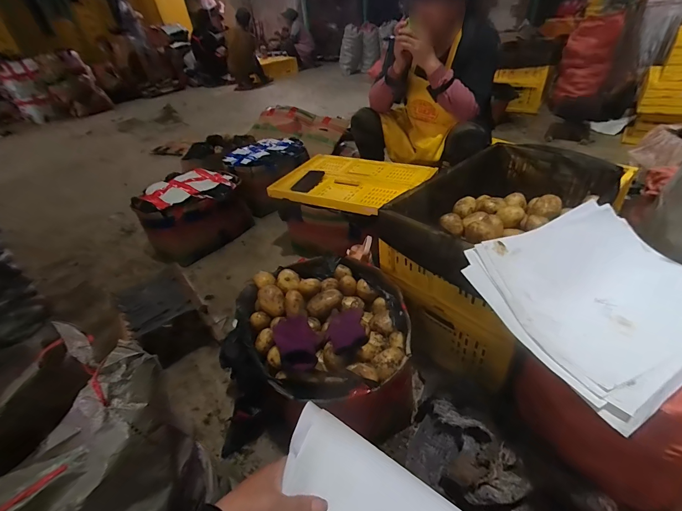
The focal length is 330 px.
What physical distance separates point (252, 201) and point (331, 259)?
834mm

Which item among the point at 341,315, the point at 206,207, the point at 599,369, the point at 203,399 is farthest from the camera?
the point at 206,207

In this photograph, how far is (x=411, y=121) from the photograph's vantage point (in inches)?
60.83

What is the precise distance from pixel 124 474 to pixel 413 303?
28.94 inches

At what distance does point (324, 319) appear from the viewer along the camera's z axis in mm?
846

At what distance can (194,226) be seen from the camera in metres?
1.52

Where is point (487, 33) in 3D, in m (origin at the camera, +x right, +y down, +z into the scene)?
(0.584, -0.883, 1.320)

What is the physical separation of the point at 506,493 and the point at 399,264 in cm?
52.6

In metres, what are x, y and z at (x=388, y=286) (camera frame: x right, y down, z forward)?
(0.124, 0.080, 0.871)

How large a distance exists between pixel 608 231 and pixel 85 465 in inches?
38.01

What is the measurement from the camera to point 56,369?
448mm

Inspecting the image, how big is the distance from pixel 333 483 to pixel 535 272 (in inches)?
18.89

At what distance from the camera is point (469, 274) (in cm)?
57.0

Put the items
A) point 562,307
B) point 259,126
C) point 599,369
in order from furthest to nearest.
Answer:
point 259,126 → point 562,307 → point 599,369

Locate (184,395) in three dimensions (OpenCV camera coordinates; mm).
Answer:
(-488, 438, 1038)

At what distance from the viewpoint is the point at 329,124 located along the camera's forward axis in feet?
7.05

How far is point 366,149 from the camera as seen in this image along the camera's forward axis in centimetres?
159.6

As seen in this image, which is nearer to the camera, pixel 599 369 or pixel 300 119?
pixel 599 369

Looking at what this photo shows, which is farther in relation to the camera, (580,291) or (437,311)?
(437,311)

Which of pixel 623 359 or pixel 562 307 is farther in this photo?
pixel 562 307

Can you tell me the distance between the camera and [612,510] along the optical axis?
565 millimetres

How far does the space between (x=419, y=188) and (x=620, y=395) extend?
62.4 centimetres

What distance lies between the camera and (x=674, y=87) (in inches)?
75.28
